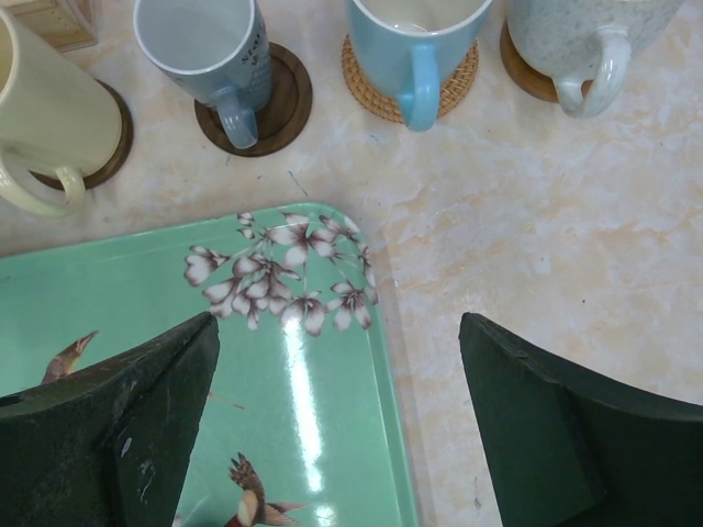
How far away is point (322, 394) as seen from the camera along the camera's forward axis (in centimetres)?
30.3

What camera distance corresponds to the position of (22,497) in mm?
61

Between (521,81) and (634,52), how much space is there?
74 mm

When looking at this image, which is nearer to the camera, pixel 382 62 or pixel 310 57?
pixel 382 62

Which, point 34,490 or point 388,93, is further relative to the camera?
point 388,93

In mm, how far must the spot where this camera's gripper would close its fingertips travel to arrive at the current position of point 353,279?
159

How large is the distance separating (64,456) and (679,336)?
358 mm

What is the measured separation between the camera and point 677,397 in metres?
0.295

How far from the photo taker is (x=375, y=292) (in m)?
0.291

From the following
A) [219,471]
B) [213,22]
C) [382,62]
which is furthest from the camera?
[219,471]

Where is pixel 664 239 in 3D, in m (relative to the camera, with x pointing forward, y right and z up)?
(0.302, 0.222, 0.019)

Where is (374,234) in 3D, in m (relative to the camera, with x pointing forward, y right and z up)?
(0.314, 0.016, 0.024)

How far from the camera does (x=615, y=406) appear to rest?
6.8 centimetres

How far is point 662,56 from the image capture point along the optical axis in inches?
12.27

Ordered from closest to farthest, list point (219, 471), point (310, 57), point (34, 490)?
point (34, 490) < point (219, 471) < point (310, 57)

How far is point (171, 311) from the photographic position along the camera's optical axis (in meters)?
0.313

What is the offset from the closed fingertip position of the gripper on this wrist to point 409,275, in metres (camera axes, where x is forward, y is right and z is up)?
(0.161, 0.045, 0.014)

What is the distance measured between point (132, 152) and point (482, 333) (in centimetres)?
30.8

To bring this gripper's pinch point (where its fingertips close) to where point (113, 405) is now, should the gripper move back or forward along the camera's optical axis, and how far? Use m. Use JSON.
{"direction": "back", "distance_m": 0.067}

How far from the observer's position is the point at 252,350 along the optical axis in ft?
1.009

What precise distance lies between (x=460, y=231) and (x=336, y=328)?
0.113 metres

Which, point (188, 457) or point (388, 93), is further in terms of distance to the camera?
point (388, 93)

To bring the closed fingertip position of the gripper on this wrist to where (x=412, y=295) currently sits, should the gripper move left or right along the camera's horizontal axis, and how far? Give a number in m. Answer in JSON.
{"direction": "right", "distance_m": 0.047}

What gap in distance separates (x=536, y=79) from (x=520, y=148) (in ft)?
0.164

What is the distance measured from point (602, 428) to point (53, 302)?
36.3cm

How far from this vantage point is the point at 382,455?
0.298 metres

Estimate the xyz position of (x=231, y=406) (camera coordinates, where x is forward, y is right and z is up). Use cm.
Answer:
(30.5, -8.6, -9.9)
